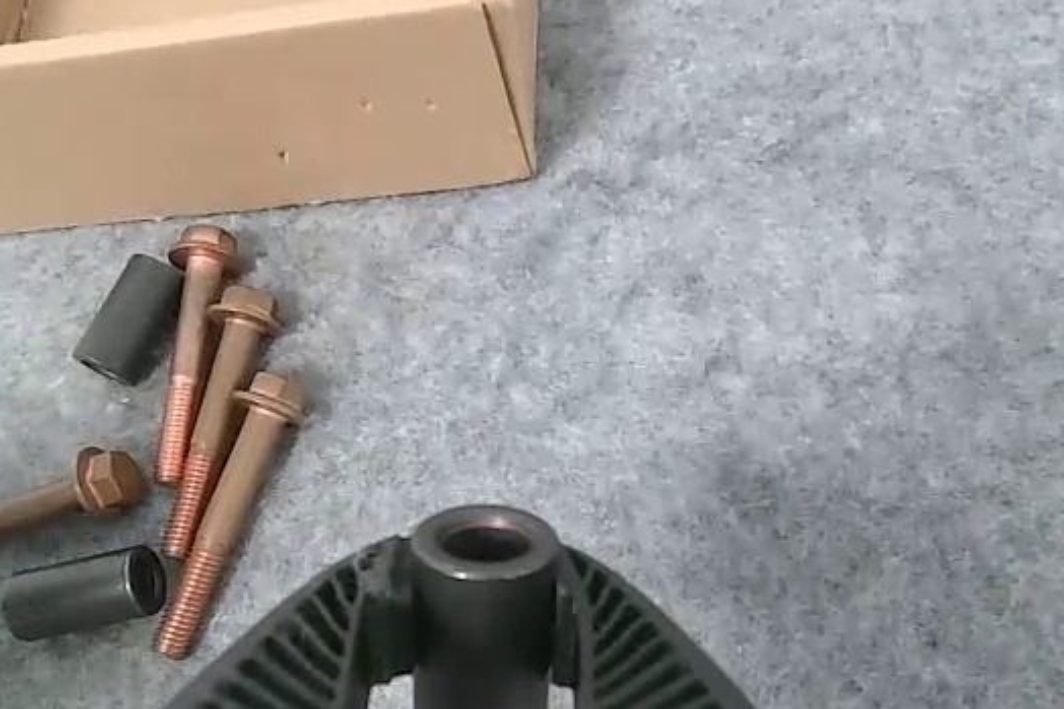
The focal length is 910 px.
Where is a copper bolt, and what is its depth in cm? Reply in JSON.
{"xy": [275, 399], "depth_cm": 23.6}
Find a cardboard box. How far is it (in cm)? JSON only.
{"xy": [65, 78], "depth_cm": 22.8}
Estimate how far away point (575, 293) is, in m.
0.251
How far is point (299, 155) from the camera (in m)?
0.255
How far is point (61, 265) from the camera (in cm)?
28.5
